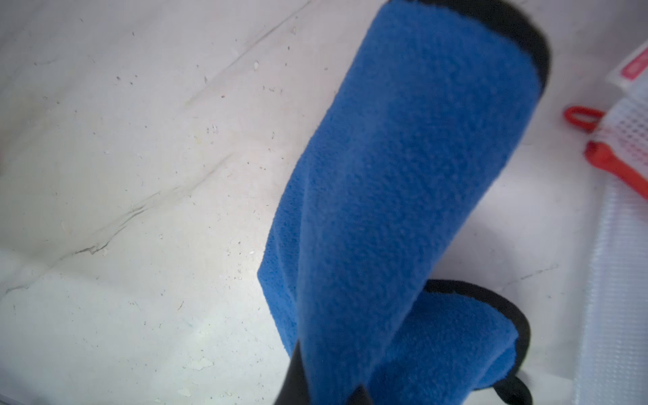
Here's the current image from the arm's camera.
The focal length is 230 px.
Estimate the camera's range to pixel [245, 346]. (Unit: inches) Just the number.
8.6
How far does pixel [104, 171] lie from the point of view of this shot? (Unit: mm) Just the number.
210
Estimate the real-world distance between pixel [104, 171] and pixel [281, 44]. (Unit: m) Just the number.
0.198
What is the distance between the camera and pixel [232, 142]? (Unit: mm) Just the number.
177
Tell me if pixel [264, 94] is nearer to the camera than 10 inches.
Yes.
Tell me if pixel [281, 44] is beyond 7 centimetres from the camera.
Yes.
